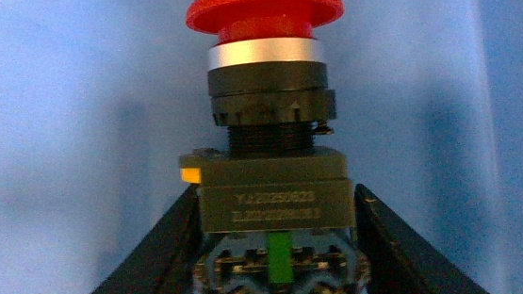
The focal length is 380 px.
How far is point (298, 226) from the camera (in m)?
0.07
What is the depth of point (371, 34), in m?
0.12
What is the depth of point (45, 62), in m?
0.12
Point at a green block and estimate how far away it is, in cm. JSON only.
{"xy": [280, 240], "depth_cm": 7.5}
